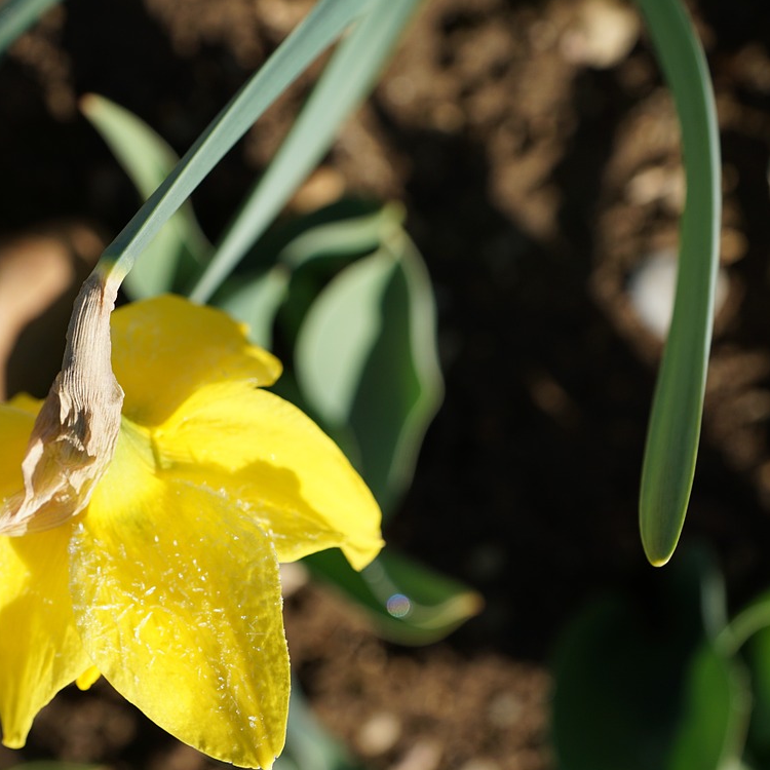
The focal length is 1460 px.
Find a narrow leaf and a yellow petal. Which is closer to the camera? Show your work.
Narrow leaf: pixel (375, 364), depth ≈ 28.9 cm
Yellow petal: pixel (183, 609), depth ≈ 17.1 cm
Compare the depths: 17.1 < 28.9
Answer: yellow petal
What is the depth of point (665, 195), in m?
0.35
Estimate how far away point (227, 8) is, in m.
0.34
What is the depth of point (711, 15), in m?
0.35
